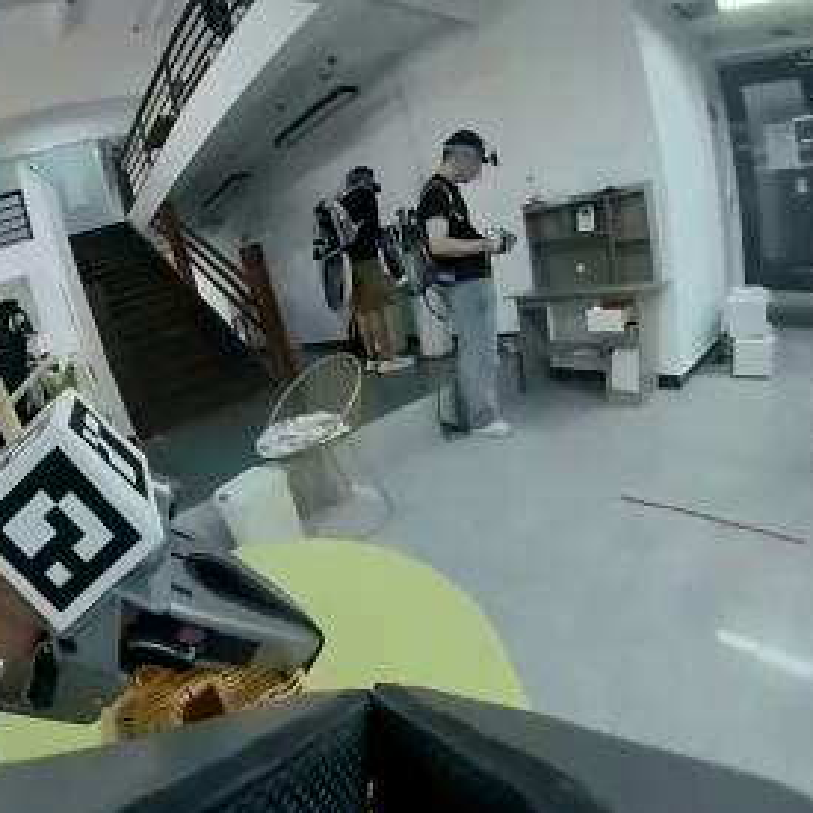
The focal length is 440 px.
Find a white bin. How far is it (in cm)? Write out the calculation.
Location: (255, 507)
Endpoints: (224, 517), (292, 498)
Size in pixels = √((292 − 224)² + (517 − 498)²) = 71 px
Actual size ≈ 28.6 cm
Distance from the camera = focal length × actual size / size in pixels = 440 × 28.6 / 71 = 177.2 cm
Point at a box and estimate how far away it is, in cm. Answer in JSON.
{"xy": [749, 350], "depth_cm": 241.2}
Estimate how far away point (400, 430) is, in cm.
260.9
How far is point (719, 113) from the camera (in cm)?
286.9
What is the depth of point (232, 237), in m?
5.466
